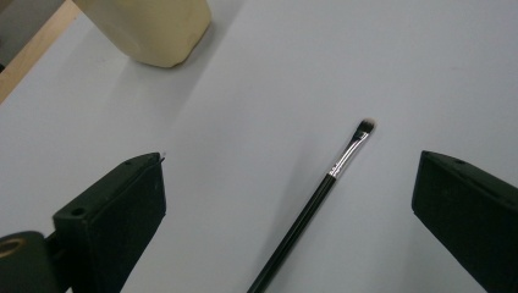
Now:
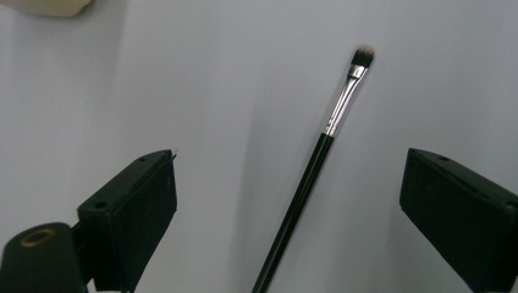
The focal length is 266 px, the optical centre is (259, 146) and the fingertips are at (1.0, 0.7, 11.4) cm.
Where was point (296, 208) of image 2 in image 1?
[295, 230]
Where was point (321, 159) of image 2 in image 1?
[323, 194]
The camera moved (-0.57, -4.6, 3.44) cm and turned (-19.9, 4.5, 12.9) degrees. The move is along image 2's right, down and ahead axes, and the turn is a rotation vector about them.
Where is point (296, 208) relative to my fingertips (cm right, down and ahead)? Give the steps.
Same point in image 1: (295, 230)
Lens distortion: small
Without the rotation = (295, 230) rotated by (19.9, -4.5, -12.9) degrees = (280, 128)
Shift in y = 128 - 208 = -80 px
Pixels from centre = 128 - 146 = -18 px
Depth = (focal length * move down - pixels from centre * move ahead) / shift = (266 * (-4.6) - (-18) * 3.44) / (-80) = (-1223.6 - (-61.92)) / (-80) = -1161.68 / (-80) = 14.5 cm
Right of the camera = (x - centre x) * depth / focal length = (296 - 259) * 14.5 / 266 = 2.0 cm
Down from the camera = (y - centre y) * depth / focal length = (208 - 146) * 14.5 / 266 = 3.4 cm
Offset = (right, down, depth) - fingertips = (2.0, 3.4, 14.5) - (1.0, 0.7, 11.4) = (1.0, 2.7, 3.1) cm
Would the fingertips close on that exact spot? no
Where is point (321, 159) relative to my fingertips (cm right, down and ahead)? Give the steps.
Same point in image 1: (323, 194)
Lens distortion: small
Without the rotation = (323, 194) rotated by (19.9, -4.5, -12.9) degrees = (300, 88)
Shift in y = 88 - 159 = -71 px
Pixels from centre = 88 - 146 = -58 px
Depth = (focal length * move down - pixels from centre * move ahead) / shift = (266 * (-4.6) - (-58) * 3.44) / (-71) = (-1223.6 - (-199.52)) / (-71) = -1024.08 / (-71) = 14.4 cm
Right of the camera = (x - centre x) * depth / focal length = (321 - 259) * 14.4 / 266 = 3.4 cm
Down from the camera = (y - centre y) * depth / focal length = (159 - 146) * 14.4 / 266 = 0.7 cm
Offset = (right, down, depth) - fingertips = (3.4, 0.7, 14.4) - (1.0, 0.7, 11.4) = (2.4, 0.0, 3.0) cm
Would the fingertips close on that exact spot? no
